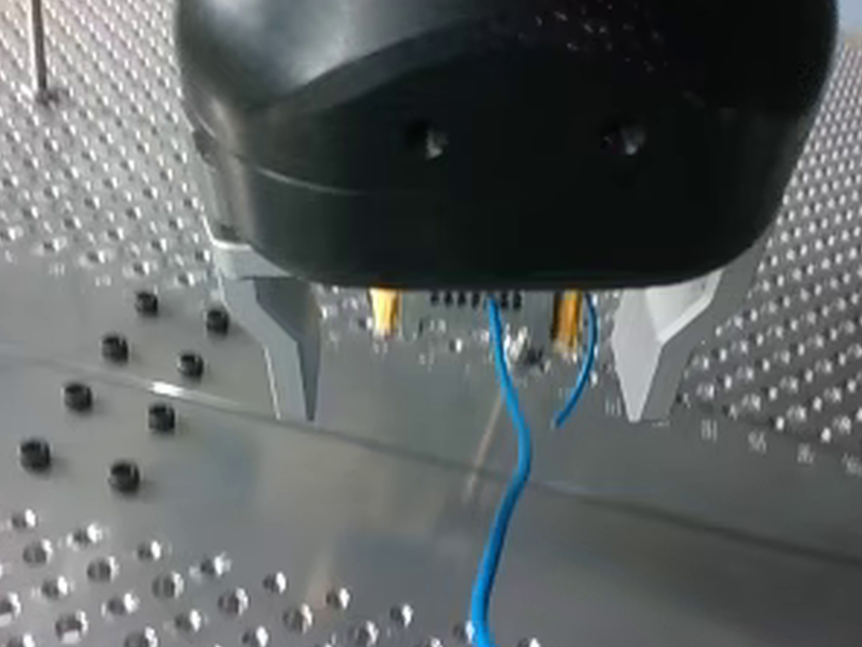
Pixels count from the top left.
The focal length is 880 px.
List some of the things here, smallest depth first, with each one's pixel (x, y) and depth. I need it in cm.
- black screw: [123, 476]; 28.8 cm
- black screw: [36, 456]; 28.8 cm
- black screw: [161, 418]; 31.0 cm
- black screw: [77, 397]; 31.2 cm
- black screw: [115, 348]; 33.5 cm
- black screw: [190, 362]; 34.0 cm
- black screw: [216, 322]; 35.8 cm
- black screw: [147, 301]; 36.4 cm

